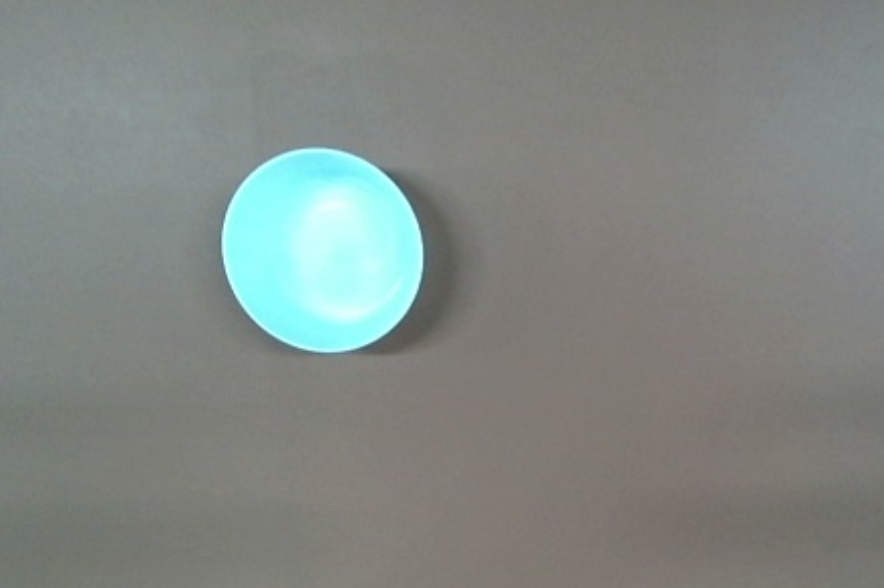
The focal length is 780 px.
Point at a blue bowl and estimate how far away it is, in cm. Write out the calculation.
Location: (321, 236)
Opposite edges: (322, 150), (322, 351)
Span in the image = 351 − 150 = 201 px
Real span ≈ 12.0 cm
Depth = focal length × real span ÷ span in the image = 780 × 12.0 ÷ 201 = 46.6 cm
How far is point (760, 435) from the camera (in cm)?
51.9
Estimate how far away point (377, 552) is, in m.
0.535
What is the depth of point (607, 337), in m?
0.510
